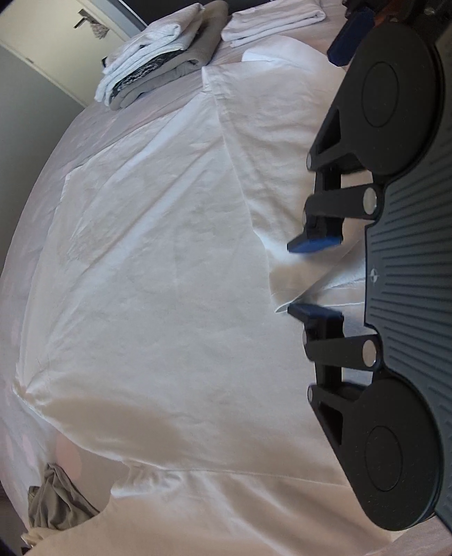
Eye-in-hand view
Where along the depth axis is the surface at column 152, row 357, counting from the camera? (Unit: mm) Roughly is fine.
207
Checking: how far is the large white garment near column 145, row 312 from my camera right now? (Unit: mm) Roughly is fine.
225
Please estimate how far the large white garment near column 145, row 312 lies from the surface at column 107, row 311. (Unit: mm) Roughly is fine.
58
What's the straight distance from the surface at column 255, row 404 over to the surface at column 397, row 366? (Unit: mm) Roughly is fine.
130
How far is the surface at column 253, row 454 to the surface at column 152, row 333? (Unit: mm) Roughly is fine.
129
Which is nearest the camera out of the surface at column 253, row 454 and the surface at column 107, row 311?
surface at column 253, row 454
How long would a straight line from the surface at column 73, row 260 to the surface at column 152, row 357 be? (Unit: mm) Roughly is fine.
214
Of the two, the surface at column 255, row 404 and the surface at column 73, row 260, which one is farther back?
surface at column 73, row 260
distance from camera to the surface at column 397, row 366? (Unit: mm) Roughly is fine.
50
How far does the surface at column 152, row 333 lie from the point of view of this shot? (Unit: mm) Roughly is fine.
216
